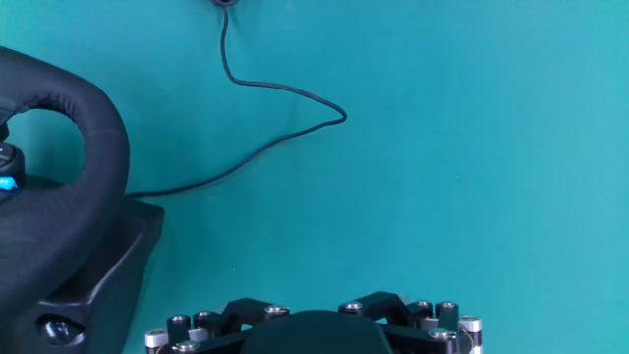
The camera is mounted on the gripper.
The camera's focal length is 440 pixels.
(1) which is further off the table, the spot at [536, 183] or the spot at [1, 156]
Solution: the spot at [1, 156]
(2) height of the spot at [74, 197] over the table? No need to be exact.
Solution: approx. 16 cm
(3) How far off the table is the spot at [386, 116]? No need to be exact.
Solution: approx. 0 cm
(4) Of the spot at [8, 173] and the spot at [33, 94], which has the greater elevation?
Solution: the spot at [8, 173]
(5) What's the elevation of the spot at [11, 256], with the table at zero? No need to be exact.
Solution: approx. 19 cm
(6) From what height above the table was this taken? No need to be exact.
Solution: approx. 44 cm
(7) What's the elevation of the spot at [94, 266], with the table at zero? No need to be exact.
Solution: approx. 10 cm
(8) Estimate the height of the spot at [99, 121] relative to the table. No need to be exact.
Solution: approx. 12 cm
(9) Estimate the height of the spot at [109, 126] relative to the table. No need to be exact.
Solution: approx. 12 cm
